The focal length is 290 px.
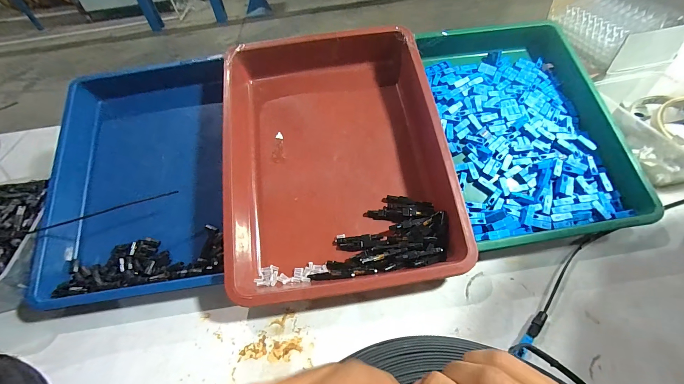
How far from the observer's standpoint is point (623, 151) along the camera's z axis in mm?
359

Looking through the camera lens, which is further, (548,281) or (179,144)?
(179,144)

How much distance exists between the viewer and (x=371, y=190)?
381 millimetres

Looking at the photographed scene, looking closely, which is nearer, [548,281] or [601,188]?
[548,281]

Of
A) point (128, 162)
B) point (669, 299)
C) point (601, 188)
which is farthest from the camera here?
point (128, 162)

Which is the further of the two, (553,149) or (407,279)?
(553,149)

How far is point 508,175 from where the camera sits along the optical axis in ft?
1.245

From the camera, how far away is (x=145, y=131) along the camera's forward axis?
429mm

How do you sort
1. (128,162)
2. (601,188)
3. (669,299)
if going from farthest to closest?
1. (128,162)
2. (601,188)
3. (669,299)

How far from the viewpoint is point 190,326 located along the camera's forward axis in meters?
0.316

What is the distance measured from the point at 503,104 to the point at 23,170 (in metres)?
0.816

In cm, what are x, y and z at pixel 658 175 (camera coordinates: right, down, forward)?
(41.4, -2.2, 37.9)

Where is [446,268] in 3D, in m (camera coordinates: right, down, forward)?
(0.110, 0.081, 0.305)

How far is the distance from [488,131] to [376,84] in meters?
0.173

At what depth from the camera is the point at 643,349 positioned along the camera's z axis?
0.271m

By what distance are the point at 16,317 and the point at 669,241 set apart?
0.769m

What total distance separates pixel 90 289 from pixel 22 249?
8.0cm

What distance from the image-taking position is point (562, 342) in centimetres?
28.1

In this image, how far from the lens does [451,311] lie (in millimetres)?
309

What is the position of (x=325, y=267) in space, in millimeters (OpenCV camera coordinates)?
(-20, 90, 347)

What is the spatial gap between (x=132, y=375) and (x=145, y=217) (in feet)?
0.610

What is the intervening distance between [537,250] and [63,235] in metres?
0.575

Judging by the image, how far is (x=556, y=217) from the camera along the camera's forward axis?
1.144 ft
